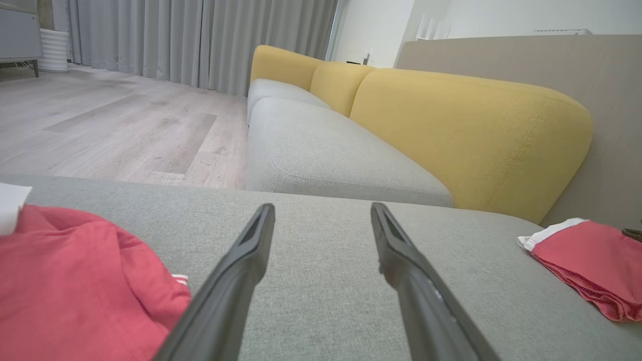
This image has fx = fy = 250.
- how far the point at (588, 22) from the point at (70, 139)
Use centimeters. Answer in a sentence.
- The direct distance between the point at (588, 22) and the point at (70, 139) works out to 229.2 cm.
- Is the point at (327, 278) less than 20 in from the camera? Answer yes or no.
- yes
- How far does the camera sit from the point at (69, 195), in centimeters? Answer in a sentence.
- From the lens, the point at (69, 195) is about 24.7 cm away.
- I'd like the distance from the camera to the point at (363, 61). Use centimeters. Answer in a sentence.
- Measured from the camera, the point at (363, 61) is 217.6 cm away.
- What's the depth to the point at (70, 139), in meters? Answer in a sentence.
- Along the camera's viewing axis, the point at (70, 139) is 1.084 m out.
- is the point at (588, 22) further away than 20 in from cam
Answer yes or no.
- yes
